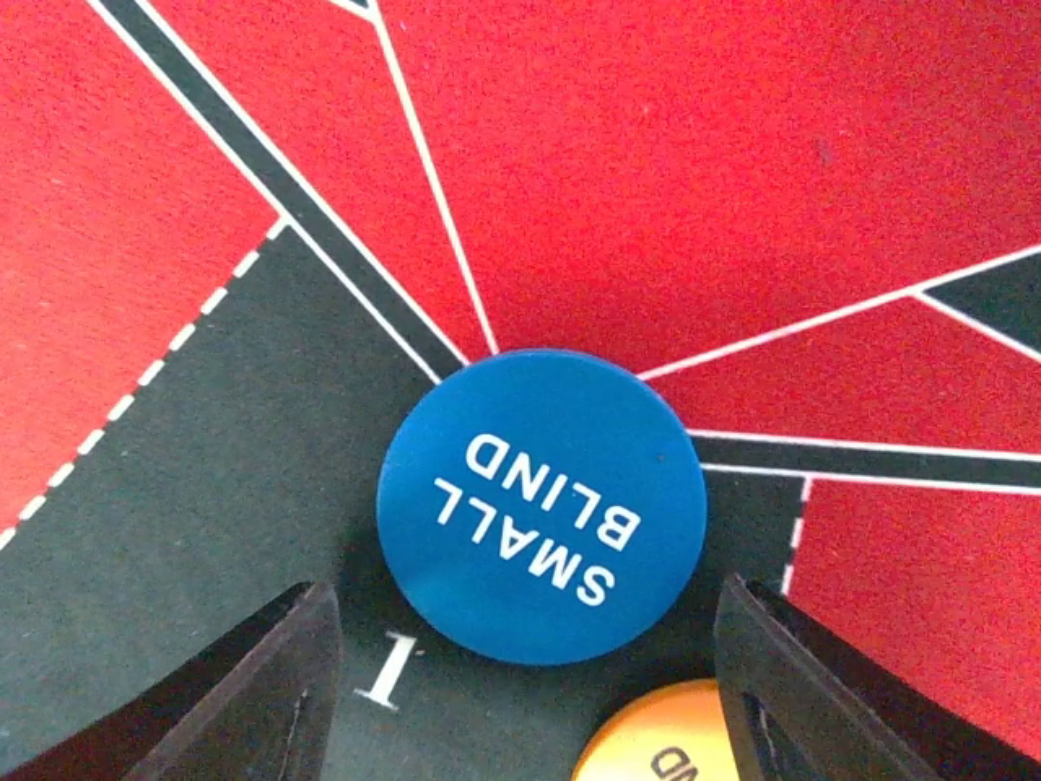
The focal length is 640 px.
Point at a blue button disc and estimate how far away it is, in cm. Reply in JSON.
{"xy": [540, 503], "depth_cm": 9.3}
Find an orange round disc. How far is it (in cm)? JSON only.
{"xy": [667, 736], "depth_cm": 9.9}
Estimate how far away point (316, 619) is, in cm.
8.6
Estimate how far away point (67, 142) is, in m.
0.09
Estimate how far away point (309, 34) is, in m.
0.09
